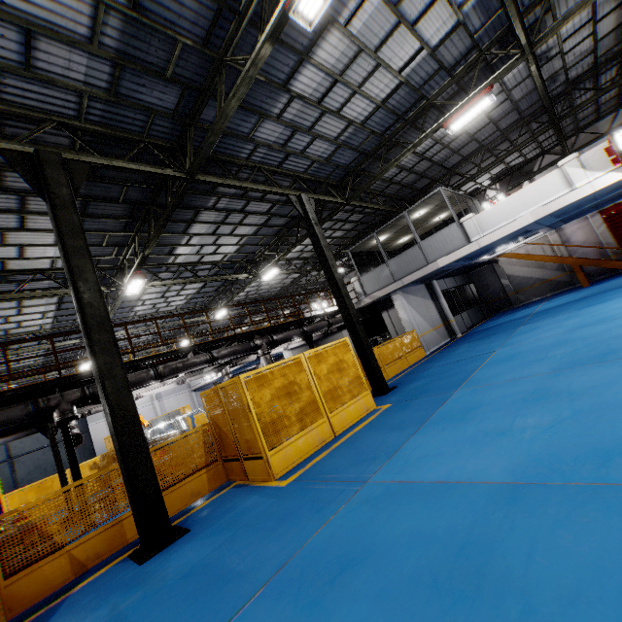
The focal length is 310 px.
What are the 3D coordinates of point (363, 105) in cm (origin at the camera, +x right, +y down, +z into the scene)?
(177, -689, 1042)

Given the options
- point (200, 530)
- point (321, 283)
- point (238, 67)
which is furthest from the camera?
point (321, 283)

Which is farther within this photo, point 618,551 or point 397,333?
point 397,333

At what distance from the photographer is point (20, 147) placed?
20.7ft

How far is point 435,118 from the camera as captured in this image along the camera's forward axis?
12.7 meters

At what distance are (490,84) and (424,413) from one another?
1055 centimetres

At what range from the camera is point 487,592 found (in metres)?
2.22

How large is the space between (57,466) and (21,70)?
11996 mm

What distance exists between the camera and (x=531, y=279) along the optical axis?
22641 mm

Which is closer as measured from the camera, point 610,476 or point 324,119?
point 610,476

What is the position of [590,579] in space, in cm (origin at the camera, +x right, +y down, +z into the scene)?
(183, 176, 203)

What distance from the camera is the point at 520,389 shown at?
5.98 metres

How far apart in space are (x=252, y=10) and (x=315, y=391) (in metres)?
8.45

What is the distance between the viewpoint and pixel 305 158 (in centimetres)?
1197

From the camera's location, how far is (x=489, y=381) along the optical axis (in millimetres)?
7289

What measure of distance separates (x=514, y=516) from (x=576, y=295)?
18076 millimetres

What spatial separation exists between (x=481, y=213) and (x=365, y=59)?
808cm

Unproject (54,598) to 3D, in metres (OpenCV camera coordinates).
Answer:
(-4.08, 4.57, 4.95)

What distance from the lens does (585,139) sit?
19.6 m

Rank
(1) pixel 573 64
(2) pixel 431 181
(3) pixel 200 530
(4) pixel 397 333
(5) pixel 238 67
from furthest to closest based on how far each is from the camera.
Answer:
(4) pixel 397 333 > (2) pixel 431 181 > (1) pixel 573 64 > (5) pixel 238 67 > (3) pixel 200 530

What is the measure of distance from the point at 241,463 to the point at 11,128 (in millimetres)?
9105

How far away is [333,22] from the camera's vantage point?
24.1 ft
